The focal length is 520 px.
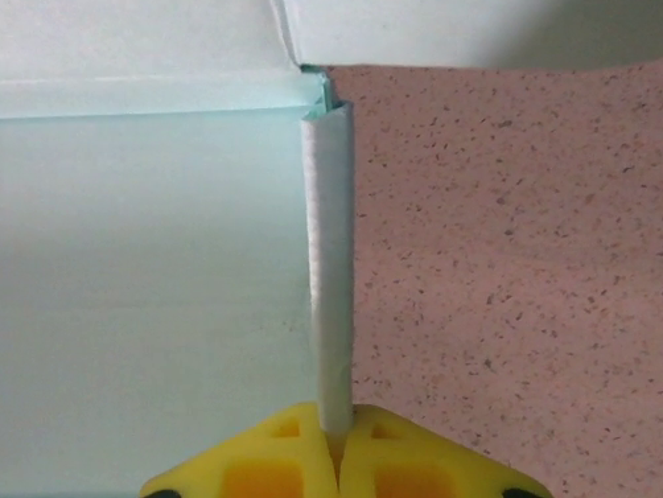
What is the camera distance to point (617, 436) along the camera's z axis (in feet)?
0.780

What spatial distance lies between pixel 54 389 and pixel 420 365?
0.591 ft

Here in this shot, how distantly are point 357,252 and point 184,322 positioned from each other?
0.173 metres

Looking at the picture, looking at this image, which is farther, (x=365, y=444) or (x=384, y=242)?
(x=384, y=242)

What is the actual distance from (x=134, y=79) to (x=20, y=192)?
0.047 metres

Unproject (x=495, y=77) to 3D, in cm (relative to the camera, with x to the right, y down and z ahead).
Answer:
(9.3, -9.7, 28.8)

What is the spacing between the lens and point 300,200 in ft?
0.358

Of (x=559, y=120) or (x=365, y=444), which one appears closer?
(x=365, y=444)

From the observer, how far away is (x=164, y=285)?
0.384 feet

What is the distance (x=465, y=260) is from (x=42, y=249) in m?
0.206

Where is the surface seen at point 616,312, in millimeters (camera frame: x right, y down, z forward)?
(138, 31, 249)

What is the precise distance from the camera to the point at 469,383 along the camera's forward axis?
257 millimetres

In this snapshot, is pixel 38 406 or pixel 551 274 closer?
pixel 38 406

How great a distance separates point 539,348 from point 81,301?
0.696ft

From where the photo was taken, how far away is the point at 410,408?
0.261m

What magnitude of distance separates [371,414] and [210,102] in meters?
0.063

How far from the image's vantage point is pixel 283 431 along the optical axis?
0.081 meters

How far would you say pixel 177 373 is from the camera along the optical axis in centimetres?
12.4

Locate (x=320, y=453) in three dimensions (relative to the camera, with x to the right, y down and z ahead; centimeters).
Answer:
(-0.2, 2.9, 7.3)

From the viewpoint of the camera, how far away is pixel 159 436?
0.129 metres

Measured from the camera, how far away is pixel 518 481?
0.065m

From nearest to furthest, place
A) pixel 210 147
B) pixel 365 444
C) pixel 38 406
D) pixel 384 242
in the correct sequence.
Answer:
pixel 365 444 → pixel 210 147 → pixel 38 406 → pixel 384 242

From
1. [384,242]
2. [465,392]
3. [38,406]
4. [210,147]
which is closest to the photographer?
[210,147]
